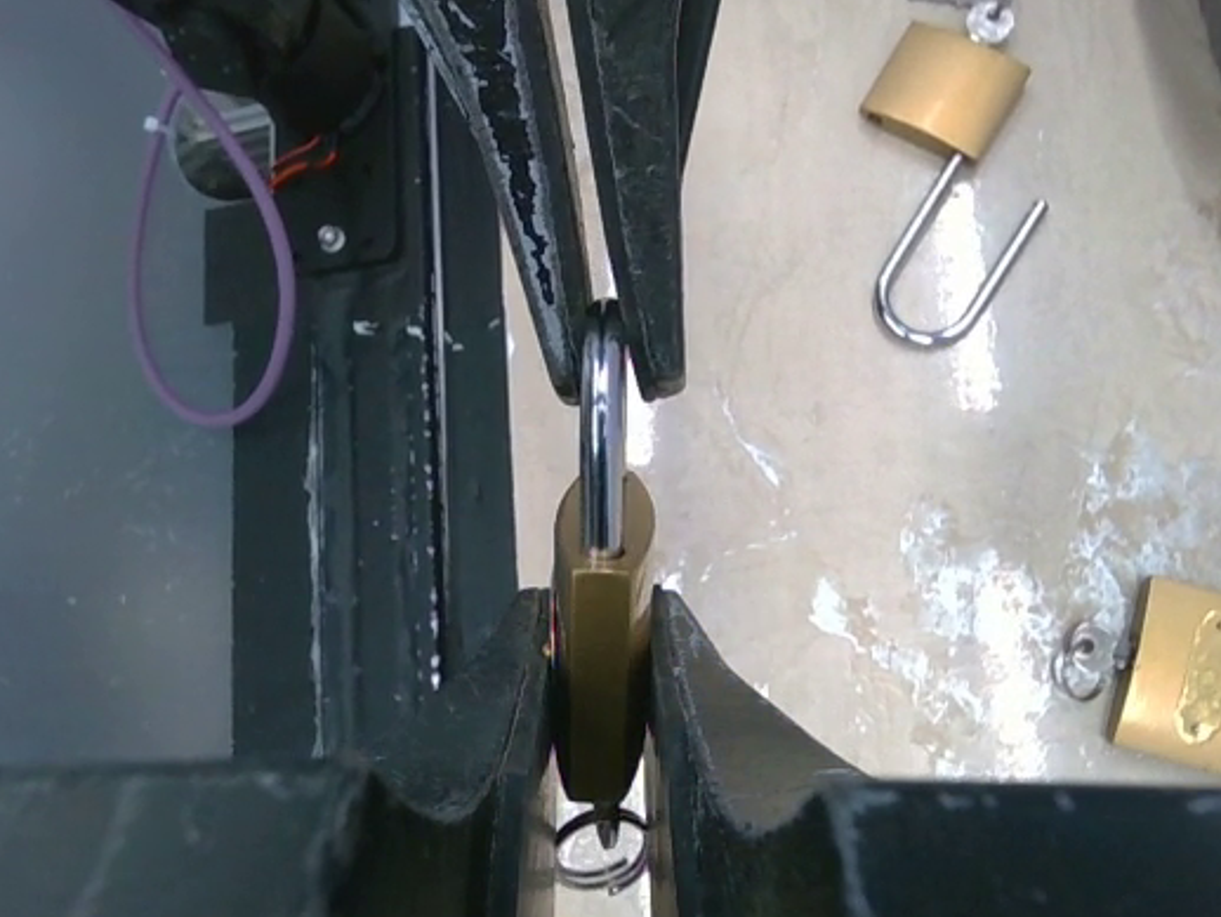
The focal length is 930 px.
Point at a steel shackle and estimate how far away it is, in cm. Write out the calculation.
Pixel: (602, 434)
Edge pixels: (603, 300), (603, 552)
Size in pixels = 552 - 300 = 252 px
True size ~ 2.9 cm
Distance = focal length * true size / size in pixels = 930 * 2.9 / 252 = 10.7 cm
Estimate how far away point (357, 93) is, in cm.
46.3
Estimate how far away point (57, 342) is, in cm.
51.9
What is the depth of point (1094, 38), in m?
0.40
